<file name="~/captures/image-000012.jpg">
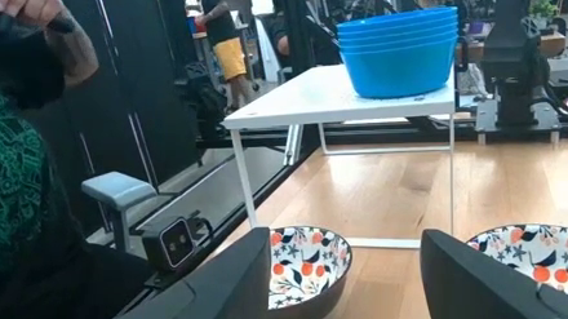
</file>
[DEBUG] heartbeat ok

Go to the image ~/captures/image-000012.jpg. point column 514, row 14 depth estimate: 61.2cm.
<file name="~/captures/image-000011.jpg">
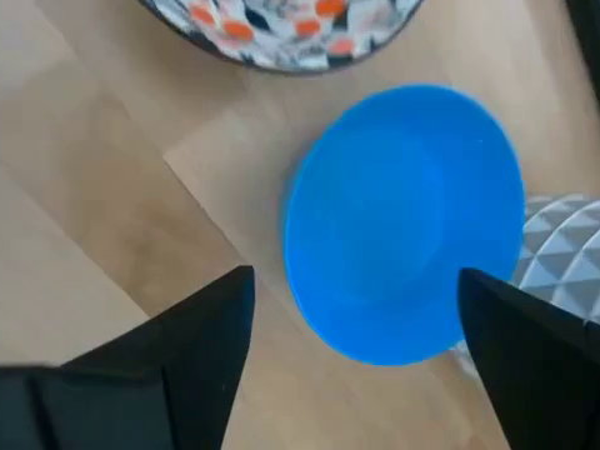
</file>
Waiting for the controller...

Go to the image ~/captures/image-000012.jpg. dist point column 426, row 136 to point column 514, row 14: 24.6cm.
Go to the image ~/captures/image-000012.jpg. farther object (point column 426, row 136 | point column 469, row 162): Point column 426, row 136.
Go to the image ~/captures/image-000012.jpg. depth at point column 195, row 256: 49.0cm.
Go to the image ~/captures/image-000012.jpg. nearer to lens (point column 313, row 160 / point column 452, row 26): Point column 452, row 26.
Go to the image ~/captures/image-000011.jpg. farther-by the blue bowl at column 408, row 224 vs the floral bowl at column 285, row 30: 3.9cm.
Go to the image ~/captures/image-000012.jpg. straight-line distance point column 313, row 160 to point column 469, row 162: 27.5cm.
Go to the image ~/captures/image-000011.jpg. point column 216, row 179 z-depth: 18.8cm.
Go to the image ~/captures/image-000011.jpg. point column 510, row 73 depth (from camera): 23.5cm.
